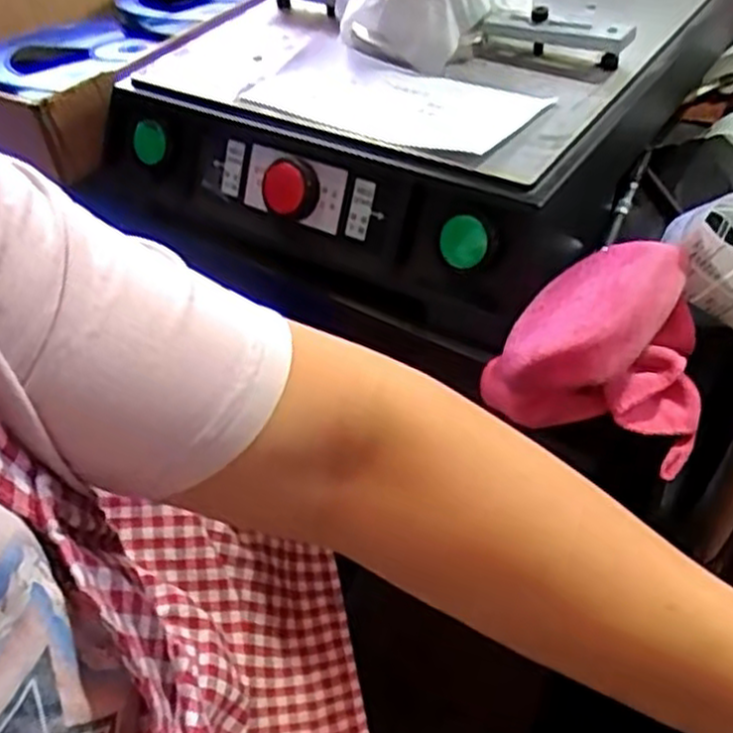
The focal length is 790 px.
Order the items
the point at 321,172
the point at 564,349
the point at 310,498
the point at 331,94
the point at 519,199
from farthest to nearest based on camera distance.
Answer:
the point at 331,94 → the point at 321,172 → the point at 519,199 → the point at 564,349 → the point at 310,498

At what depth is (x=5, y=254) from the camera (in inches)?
8.89

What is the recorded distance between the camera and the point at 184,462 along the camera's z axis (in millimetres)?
265

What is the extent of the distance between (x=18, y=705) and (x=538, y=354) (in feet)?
1.003

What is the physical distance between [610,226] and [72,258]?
1.477ft

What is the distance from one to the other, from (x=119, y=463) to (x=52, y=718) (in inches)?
3.16

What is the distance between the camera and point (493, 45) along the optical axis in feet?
2.068

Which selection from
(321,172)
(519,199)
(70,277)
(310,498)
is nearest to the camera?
(70,277)

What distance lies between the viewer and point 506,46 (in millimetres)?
621

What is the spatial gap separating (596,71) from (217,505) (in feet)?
1.540

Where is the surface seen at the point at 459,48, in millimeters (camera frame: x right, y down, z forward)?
(74, -252, 630)

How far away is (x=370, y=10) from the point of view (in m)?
0.626

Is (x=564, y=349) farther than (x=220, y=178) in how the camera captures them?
No

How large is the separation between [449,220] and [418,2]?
0.204 metres

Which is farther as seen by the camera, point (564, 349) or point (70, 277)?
point (564, 349)

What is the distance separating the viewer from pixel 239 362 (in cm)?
26.7

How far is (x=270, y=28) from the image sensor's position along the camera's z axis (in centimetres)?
73.0

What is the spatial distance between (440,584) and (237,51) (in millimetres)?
558

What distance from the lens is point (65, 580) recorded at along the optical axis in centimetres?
25.1

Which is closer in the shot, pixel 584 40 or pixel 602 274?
pixel 602 274

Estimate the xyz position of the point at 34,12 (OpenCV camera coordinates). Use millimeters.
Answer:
(-408, -435, 995)

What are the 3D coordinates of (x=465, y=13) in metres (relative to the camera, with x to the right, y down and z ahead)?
(0.077, -0.271, 0.614)

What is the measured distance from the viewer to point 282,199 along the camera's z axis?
1.934ft
